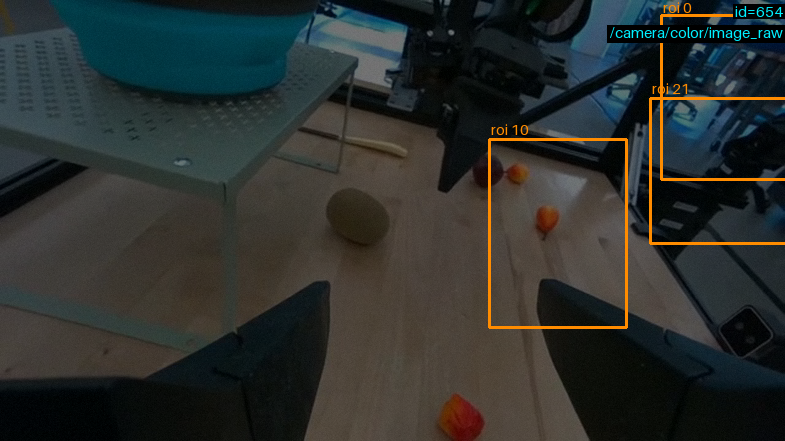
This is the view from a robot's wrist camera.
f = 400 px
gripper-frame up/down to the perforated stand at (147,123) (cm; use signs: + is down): -3.2
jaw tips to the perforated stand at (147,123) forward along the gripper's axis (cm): 15.0
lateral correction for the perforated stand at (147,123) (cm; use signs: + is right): -16.2
